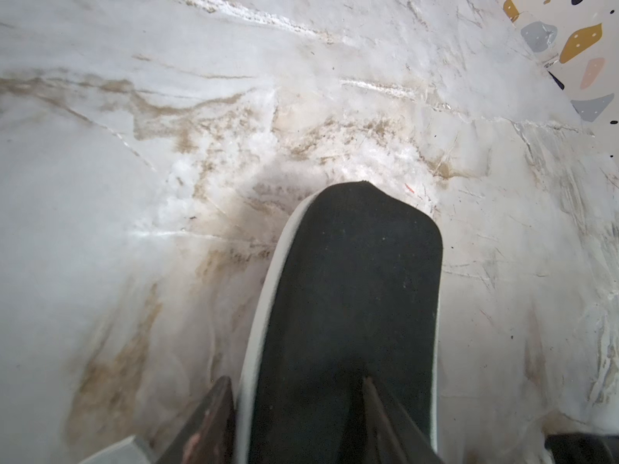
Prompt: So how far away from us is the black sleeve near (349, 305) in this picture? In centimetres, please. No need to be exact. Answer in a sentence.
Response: Along the camera's viewing axis, the black sleeve near (349, 305) is 10 cm out.

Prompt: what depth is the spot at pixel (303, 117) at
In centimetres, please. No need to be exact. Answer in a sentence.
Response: The spot at pixel (303, 117) sits 16 cm from the camera.

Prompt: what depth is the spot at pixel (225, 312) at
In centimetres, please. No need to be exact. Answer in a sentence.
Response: From where the picture was taken, the spot at pixel (225, 312) is about 11 cm away.

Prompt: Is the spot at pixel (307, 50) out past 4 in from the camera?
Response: Yes.

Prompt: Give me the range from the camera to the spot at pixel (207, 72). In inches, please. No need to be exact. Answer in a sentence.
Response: The distance from the camera to the spot at pixel (207, 72) is 6 in.

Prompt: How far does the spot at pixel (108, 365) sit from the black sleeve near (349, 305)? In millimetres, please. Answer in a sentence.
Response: The actual distance between the black sleeve near (349, 305) and the spot at pixel (108, 365) is close to 93 mm.

